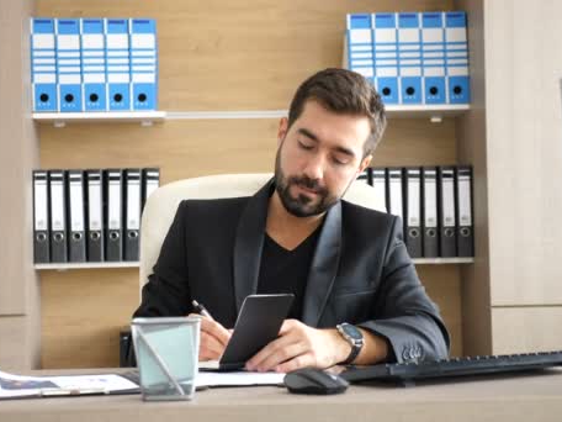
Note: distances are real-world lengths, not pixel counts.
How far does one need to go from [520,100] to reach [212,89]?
1.13 m

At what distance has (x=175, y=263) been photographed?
2160 mm

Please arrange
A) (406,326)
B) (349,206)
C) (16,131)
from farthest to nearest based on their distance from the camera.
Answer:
(16,131) > (349,206) > (406,326)

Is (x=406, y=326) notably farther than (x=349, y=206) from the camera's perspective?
No

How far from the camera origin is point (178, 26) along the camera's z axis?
3.84m

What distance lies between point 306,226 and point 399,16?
1623 mm

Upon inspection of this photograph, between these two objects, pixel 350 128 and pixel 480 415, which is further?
pixel 350 128

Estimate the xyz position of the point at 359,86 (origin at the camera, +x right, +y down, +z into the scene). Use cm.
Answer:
(16, -26, 217)

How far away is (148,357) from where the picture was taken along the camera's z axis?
1.21m

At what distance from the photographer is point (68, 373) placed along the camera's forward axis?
154 centimetres

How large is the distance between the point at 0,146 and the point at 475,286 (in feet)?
5.67

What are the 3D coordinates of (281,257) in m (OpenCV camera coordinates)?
(0.00, 0.10, 2.18)

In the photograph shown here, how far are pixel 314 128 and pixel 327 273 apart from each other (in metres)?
0.30

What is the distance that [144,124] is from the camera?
12.5 feet

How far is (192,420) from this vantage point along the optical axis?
1.12 m

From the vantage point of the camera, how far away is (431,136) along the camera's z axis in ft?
12.8

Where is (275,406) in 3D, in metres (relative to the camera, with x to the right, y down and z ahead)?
(-0.01, 0.22, 1.13)

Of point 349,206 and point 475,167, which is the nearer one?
point 349,206

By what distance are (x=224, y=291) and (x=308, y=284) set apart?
18 centimetres

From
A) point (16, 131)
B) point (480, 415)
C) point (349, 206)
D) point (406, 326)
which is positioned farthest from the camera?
point (16, 131)

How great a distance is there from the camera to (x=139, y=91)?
3585 millimetres

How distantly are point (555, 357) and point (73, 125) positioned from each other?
2649 mm

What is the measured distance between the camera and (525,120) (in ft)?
11.5
